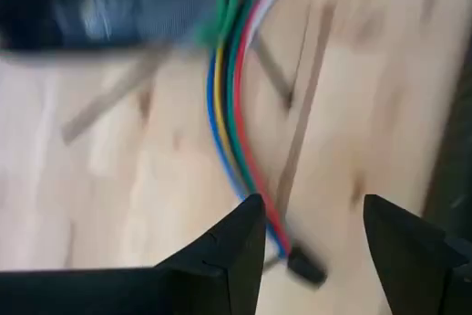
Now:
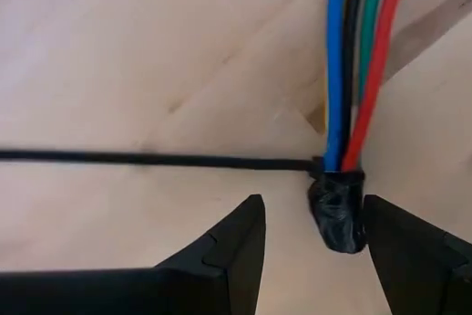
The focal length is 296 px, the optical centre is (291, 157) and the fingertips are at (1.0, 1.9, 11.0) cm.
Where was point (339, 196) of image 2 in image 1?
[298, 259]
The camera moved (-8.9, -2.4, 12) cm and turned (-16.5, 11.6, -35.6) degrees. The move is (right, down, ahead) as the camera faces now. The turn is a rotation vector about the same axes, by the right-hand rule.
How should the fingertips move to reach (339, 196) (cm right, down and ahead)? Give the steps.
Same point in image 1: (298, 259)
Lens distortion: small
Corrected for the turn = (298, 259) rotated by (16.5, -11.6, 35.6) degrees = (207, 144)
Parallax in x = 207 - 339 = -132 px
Pixels from centre = 207 - 291 = -84 px
Depth = (focal length * move right - pixels from centre * move ahead) / parallax = (296 * (-8.9) - (-84) * 12) / (-132) = (-2634.4 - (-1008)) / (-132) = -1626.4 / (-132) = 12.3 cm
Right of the camera = (x - centre x) * depth / focal length = (339 - 291) * 12.3 / 296 = 2.0 cm
Down from the camera = (y - centre y) * depth / focal length = (196 - 157) * 12.3 / 296 = 1.6 cm
Offset = (right, down, depth) - fingertips = (2.0, 1.6, 12.3) - (1.0, 1.9, 11.0) = (1.0, -0.3, 1.3) cm
Between the fingers? maybe
